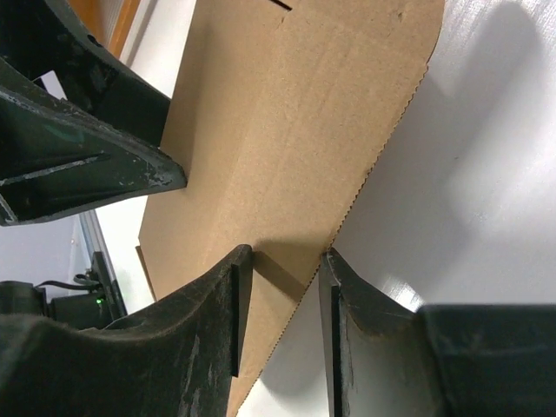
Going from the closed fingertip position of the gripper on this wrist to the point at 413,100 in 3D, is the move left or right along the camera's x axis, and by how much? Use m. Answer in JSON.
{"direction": "right", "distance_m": 0.050}

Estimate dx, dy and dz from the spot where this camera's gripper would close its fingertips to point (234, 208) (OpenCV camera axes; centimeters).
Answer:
(-2.1, -1.8, 1.2)

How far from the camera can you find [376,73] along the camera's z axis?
0.107m

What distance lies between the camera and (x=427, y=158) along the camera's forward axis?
13.8 centimetres

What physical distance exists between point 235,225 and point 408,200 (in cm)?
7.2

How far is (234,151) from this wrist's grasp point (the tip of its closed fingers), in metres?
0.048

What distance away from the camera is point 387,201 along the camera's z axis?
15.2 cm

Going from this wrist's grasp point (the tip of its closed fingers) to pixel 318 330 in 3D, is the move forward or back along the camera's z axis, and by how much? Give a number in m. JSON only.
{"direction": "forward", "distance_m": 0.037}

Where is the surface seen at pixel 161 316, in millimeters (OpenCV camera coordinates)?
(-24, 23, 80)

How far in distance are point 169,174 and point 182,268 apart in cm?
5.0

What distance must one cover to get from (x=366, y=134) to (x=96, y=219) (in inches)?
22.46

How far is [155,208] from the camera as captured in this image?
0.742 ft

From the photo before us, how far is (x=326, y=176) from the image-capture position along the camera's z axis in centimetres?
12.5

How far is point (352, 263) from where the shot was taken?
0.168 m

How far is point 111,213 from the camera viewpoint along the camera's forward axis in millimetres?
518

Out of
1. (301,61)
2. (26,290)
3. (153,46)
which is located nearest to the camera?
(301,61)

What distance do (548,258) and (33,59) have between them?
0.246 metres

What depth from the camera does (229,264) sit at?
12.1 centimetres

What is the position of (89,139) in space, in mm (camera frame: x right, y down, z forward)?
(-84, -31, 173)

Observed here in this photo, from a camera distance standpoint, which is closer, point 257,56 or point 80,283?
point 257,56

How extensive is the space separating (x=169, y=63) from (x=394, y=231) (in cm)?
28.5

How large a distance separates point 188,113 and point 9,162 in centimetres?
8.3

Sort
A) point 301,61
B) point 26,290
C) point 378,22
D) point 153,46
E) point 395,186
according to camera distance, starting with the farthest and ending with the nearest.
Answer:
1. point 26,290
2. point 153,46
3. point 395,186
4. point 301,61
5. point 378,22

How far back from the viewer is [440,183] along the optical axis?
0.133m

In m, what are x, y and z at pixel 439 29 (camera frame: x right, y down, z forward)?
(0.041, -0.046, 0.093)

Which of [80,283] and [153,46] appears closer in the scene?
[153,46]

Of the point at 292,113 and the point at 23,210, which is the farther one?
the point at 23,210
